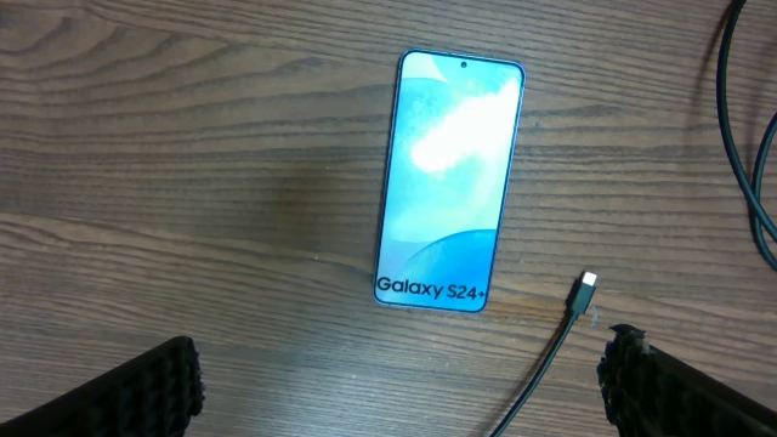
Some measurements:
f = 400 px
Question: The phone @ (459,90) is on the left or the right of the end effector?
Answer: right

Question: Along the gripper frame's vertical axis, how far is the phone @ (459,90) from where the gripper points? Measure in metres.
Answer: 0.04 up

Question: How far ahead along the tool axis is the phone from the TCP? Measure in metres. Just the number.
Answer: 0.17

